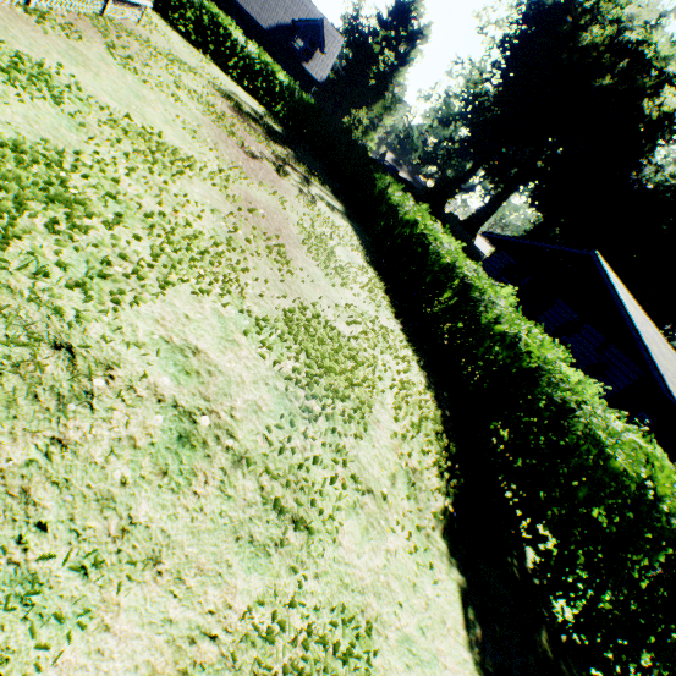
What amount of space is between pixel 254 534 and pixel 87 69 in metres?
9.83

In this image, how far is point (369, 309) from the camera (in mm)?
9608

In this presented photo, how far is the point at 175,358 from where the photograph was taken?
4003mm

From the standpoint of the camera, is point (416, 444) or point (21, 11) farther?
point (21, 11)

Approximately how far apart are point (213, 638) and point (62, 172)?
5115 millimetres

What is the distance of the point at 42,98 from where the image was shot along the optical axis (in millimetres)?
5761

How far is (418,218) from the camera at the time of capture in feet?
47.9

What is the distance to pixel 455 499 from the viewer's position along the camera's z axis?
7134 mm

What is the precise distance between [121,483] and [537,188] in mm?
60501

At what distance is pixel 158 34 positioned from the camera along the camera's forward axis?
17.1 m

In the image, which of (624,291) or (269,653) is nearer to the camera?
(269,653)

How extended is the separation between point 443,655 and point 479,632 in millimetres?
1058

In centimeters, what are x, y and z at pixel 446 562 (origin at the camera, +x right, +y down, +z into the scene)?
(162, 337, 613)

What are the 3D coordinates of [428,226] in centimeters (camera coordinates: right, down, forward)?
(325, -408, 1424)

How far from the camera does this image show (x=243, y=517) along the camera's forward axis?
3.89 metres

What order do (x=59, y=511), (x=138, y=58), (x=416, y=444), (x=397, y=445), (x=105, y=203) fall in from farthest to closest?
(x=138, y=58)
(x=416, y=444)
(x=397, y=445)
(x=105, y=203)
(x=59, y=511)

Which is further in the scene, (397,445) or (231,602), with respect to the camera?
(397,445)

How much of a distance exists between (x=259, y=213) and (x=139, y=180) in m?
3.29

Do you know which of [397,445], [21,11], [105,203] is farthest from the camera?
[21,11]

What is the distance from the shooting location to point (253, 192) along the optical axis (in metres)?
10.0

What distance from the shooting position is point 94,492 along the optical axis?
3.11m

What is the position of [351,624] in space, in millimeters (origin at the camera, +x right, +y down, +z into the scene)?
(128, 3042, 4324)

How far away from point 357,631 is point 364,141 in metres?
77.3
